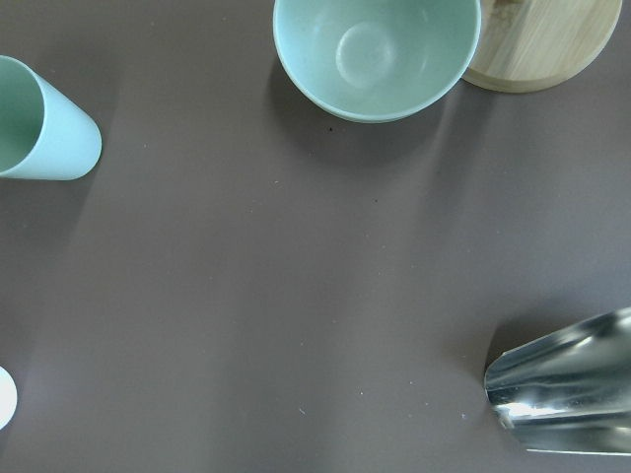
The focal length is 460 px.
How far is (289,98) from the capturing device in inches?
13.98

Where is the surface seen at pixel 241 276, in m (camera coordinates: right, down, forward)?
(-0.058, 0.032, 0.351)

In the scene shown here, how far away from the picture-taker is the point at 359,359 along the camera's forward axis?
1.121ft

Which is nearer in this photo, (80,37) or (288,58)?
(288,58)

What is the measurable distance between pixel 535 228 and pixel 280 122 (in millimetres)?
208

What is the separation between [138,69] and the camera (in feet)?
1.200

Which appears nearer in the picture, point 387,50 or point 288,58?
point 288,58

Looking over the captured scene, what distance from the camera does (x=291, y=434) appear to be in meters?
0.343

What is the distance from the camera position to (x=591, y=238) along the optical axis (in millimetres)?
333

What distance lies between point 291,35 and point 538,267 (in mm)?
243

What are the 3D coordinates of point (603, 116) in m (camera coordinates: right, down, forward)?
(0.212, -0.087, 0.336)

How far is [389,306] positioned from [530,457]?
0.483ft

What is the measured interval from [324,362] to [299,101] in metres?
0.201

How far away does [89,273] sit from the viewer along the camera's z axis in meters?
0.361

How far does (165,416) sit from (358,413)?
148mm

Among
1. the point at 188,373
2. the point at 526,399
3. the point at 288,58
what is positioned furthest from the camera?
the point at 188,373

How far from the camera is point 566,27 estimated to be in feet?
1.087

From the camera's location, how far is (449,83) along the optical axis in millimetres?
292

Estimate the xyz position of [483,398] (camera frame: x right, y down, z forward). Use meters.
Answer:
(0.122, 0.120, 0.333)

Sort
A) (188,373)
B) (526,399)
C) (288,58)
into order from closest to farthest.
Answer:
(288,58) → (526,399) → (188,373)

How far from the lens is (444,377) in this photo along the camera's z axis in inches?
13.23

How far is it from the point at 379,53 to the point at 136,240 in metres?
0.236
